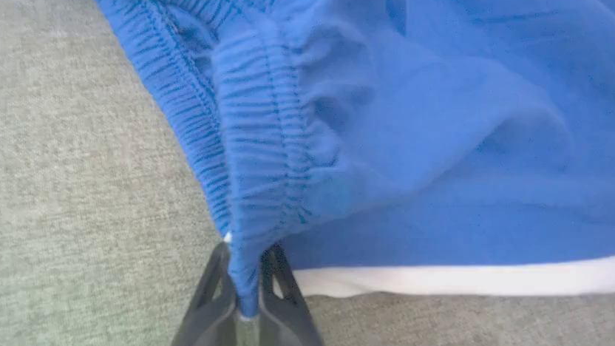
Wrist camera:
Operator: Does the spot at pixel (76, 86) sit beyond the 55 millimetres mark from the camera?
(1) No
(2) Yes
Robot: (2)
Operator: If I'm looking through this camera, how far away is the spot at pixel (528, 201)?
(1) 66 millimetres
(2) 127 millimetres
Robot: (2)
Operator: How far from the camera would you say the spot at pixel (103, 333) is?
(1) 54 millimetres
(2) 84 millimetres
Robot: (2)
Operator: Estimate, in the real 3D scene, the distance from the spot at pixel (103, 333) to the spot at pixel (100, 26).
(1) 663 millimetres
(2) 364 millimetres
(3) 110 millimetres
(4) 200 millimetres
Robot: (3)
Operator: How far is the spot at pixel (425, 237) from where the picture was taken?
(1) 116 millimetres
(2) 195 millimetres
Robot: (1)
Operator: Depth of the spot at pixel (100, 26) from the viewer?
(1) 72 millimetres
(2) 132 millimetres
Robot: (2)
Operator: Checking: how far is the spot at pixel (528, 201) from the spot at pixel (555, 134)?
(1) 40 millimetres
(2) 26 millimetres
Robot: (2)
